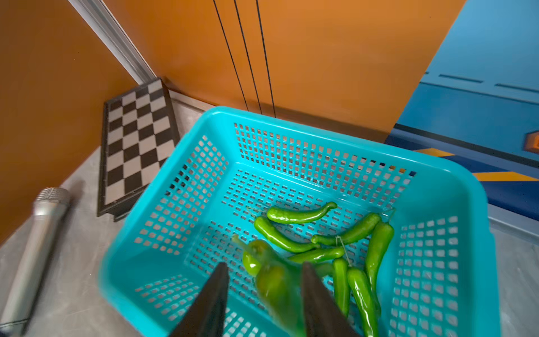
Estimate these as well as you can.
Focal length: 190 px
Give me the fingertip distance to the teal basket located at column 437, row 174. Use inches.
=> My estimate: 8.8 inches.
